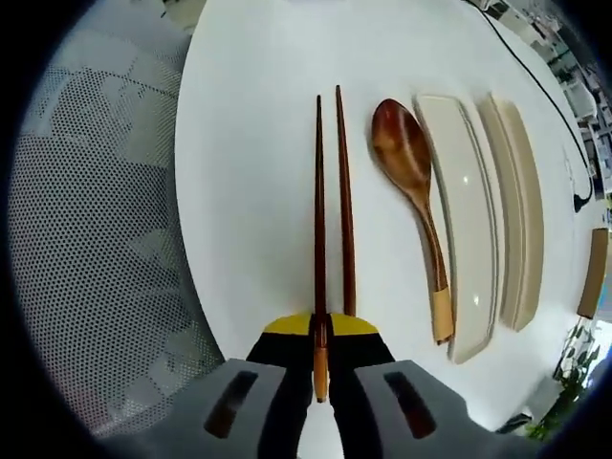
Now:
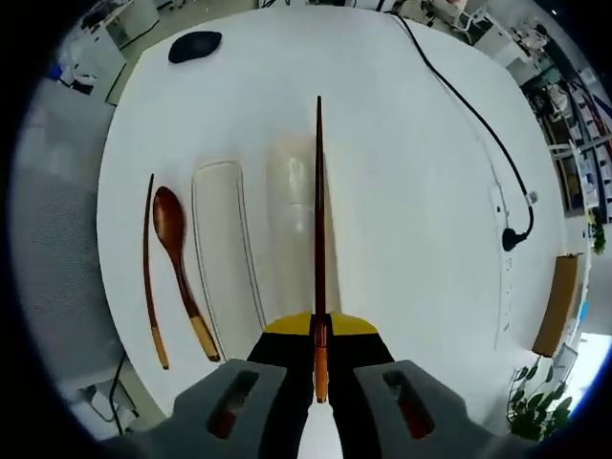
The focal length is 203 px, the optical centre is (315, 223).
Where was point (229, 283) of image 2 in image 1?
[478, 232]
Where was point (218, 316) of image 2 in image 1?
[464, 279]
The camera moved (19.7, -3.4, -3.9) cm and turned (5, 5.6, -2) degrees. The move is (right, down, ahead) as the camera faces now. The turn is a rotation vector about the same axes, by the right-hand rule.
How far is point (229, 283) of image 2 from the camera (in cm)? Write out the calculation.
Same point in image 1: (478, 232)
Lens distortion: too large to triangulate
Estimated depth ≈ 17.2 cm
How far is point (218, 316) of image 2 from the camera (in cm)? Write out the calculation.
Same point in image 1: (464, 279)
Lens distortion: too large to triangulate
Estimated depth ≈ 16.7 cm
